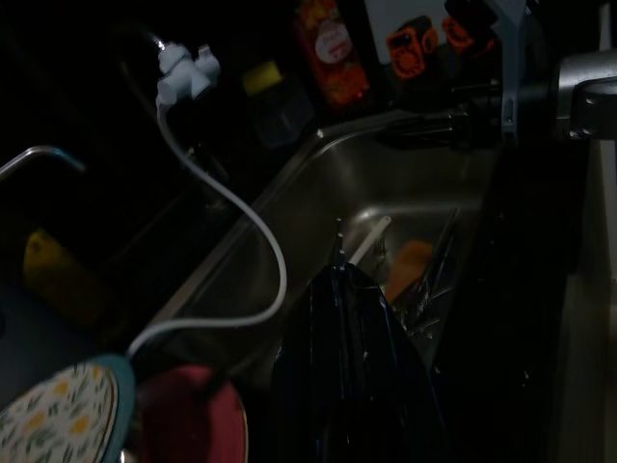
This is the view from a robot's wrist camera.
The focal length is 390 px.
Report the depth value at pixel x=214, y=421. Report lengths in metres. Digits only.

0.306

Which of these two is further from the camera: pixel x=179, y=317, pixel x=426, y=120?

pixel x=179, y=317

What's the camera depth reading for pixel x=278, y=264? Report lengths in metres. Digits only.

0.660

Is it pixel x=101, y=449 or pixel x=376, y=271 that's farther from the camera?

pixel x=376, y=271

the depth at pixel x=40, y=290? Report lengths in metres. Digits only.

0.476

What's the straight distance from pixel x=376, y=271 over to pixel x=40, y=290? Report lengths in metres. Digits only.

0.514

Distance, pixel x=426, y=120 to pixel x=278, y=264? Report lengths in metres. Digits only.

0.401

